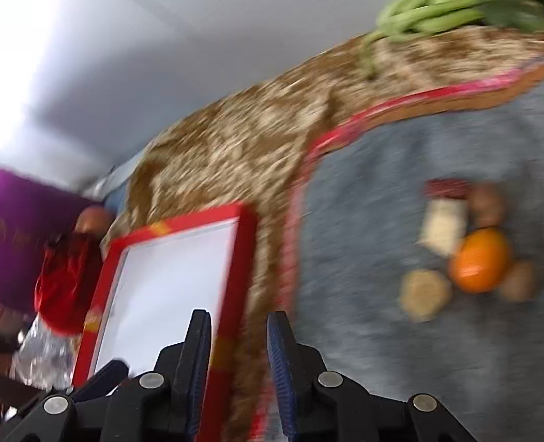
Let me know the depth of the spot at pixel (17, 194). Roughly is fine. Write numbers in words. forty-six centimetres
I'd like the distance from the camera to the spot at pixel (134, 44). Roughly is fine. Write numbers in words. thirty-four centimetres
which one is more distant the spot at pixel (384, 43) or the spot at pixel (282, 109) the spot at pixel (282, 109)
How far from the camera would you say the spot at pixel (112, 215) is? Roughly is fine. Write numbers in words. fifty-five centimetres
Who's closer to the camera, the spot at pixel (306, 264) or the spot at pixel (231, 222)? the spot at pixel (306, 264)
